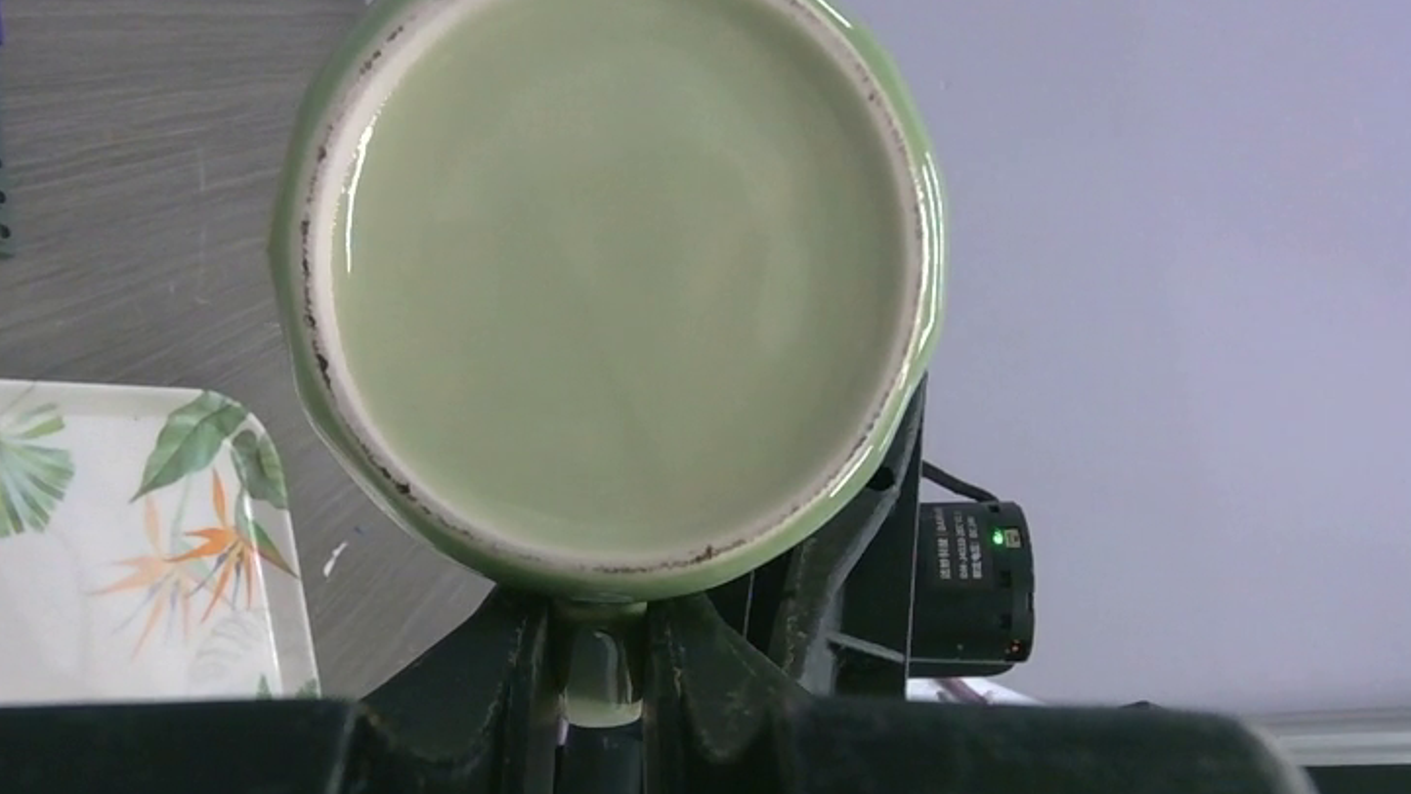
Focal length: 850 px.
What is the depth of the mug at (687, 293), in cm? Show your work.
Real size ≈ 7.2 cm
Edge pixels: (278, 293), (940, 293)
Size in pixels = 940 − 278 = 662 px
Depth = focal length × real size / size in pixels = 850 × 7.2 / 662 = 9.2 cm
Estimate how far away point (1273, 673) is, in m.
0.667
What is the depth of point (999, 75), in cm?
55.5
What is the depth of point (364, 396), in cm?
9.3
